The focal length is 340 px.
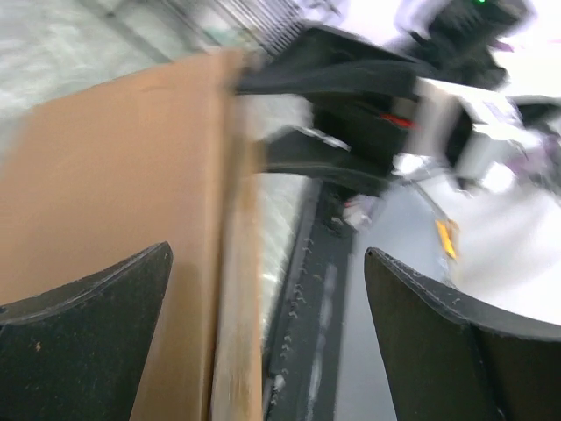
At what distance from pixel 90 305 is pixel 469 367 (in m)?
0.089

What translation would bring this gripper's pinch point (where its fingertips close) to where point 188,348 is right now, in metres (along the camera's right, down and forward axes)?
(-0.034, 0.043, 0.002)

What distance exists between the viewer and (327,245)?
0.641 metres

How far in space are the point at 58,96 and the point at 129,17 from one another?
19.9 cm

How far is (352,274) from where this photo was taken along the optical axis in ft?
2.171

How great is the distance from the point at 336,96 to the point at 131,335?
0.219m

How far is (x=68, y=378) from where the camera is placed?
7.9 centimetres

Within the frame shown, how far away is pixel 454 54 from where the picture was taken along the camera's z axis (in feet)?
0.855

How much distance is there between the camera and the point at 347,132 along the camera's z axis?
0.282 m

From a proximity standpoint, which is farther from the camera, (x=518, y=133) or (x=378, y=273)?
(x=518, y=133)

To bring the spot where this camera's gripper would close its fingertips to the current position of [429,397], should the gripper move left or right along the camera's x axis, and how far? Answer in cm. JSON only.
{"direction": "right", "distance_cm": 4.3}

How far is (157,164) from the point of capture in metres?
0.207

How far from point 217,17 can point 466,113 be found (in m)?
0.461

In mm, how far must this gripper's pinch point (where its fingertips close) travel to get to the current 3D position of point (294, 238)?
441

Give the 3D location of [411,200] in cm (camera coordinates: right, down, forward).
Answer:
(38.2, -3.5, 99.0)

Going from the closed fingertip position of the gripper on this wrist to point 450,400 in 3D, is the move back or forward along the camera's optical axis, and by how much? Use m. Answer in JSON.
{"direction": "back", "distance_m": 0.075}

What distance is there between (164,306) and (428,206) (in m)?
1.038

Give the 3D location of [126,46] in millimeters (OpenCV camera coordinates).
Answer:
(-220, -240, 490)

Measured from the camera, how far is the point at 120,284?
103 mm

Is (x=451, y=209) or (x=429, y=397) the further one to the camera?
(x=451, y=209)

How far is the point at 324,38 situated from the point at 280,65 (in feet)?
0.131

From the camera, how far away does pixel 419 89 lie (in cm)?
21.5

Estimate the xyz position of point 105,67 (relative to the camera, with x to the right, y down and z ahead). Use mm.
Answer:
(-231, -193, 453)

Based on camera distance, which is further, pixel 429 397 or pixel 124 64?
pixel 124 64

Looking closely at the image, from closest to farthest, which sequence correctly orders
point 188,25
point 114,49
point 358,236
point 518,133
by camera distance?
point 518,133
point 114,49
point 188,25
point 358,236

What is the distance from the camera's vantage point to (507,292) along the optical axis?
94.4cm

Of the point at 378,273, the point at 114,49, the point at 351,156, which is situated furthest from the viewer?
the point at 114,49
